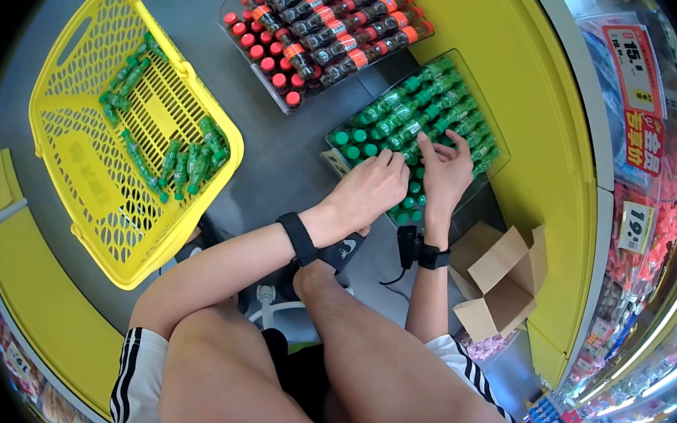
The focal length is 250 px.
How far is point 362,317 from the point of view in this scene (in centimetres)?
27.9

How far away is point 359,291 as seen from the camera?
601 millimetres

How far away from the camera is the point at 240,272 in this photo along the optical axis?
0.810 ft

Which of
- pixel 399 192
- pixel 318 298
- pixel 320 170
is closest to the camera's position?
pixel 399 192

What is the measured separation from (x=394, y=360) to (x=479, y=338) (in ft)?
2.75

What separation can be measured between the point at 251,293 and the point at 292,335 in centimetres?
20.4

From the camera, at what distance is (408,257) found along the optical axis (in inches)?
15.52

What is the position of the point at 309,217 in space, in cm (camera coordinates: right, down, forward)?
(-3.4, 0.7, 29.0)

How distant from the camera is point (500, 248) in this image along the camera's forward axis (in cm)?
43.6

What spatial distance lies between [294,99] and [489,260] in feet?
1.59

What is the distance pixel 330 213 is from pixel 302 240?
1.90 inches

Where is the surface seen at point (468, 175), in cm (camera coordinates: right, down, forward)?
(19.8, -5.6, 33.7)

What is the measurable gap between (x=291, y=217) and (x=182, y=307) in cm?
16.5

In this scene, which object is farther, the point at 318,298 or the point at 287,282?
the point at 287,282

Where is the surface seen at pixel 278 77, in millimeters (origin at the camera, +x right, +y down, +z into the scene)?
(-97, -212, 340)

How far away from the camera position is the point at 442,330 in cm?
34.2

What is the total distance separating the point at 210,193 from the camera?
0.25m

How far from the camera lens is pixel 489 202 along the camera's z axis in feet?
2.00

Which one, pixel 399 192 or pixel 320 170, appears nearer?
pixel 399 192

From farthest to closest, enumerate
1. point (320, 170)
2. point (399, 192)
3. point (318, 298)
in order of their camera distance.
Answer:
point (320, 170), point (318, 298), point (399, 192)

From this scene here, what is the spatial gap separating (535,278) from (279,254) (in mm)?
622

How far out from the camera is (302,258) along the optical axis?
0.28 m
